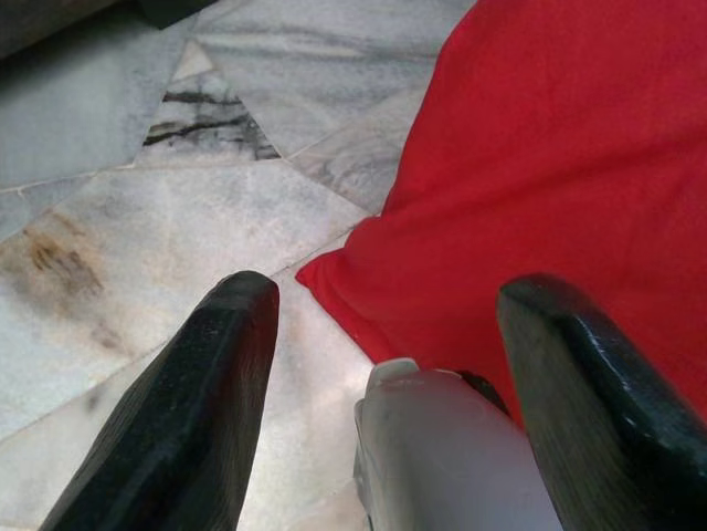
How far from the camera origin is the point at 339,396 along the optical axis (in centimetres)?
53.3

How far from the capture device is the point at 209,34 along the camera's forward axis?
693 mm

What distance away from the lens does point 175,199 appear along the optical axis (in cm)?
61.8

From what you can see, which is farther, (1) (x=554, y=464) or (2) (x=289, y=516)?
(2) (x=289, y=516)

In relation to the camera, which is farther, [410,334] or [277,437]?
[277,437]

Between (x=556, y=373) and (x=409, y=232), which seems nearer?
(x=556, y=373)

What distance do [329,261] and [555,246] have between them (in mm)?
306

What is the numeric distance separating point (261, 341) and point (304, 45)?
2.296 feet

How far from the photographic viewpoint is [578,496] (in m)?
0.07

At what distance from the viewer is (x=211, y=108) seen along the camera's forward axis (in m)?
0.66

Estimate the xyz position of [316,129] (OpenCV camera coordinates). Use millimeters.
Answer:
(-58, -199, 642)

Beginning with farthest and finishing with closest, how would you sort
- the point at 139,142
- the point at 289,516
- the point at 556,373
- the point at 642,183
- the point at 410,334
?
the point at 139,142, the point at 289,516, the point at 410,334, the point at 642,183, the point at 556,373

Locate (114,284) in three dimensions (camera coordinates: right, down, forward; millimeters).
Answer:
(-320, 21, 587)

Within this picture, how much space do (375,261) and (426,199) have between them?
0.339ft

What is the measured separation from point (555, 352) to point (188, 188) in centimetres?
62.3

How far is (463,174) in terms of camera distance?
1.043 feet

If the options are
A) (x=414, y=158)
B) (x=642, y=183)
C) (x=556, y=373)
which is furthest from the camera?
(x=414, y=158)

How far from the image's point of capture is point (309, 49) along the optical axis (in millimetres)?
682

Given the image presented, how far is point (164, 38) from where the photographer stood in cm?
69.4

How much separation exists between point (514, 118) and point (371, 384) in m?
0.19

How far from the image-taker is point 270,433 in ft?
1.72

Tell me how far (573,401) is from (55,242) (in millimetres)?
697

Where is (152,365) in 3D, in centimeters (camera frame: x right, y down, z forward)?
(-3.0, 1.4, 6.5)
